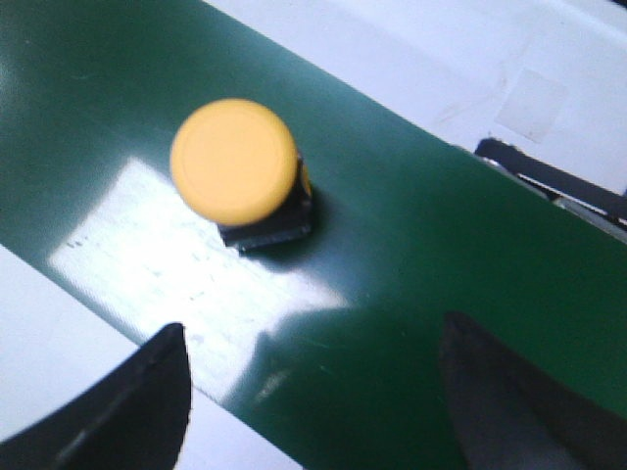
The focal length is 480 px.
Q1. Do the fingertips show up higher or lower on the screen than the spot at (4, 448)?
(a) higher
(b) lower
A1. (a)

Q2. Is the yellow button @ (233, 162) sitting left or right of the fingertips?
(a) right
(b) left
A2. (b)

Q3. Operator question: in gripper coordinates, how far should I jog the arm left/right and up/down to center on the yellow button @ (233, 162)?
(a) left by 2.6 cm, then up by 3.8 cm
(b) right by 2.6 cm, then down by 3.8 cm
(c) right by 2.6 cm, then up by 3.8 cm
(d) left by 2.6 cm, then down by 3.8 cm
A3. (a)

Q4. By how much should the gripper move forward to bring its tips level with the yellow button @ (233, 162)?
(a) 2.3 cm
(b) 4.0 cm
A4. (b)

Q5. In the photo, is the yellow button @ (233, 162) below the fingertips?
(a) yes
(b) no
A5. (b)

